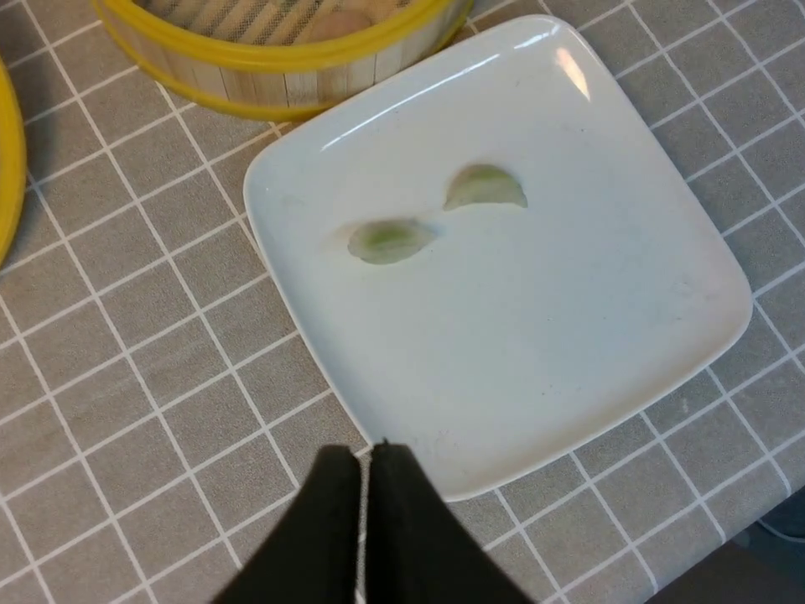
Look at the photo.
Input: Which side of the frame, left or right, is free of the basket at (251, 68)? Format: JSON
Output: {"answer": "right"}
Input: Should a planner that only sees the right half of the picture be able to grasp the basket at (251, 68)? Format: JSON
Output: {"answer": "no"}
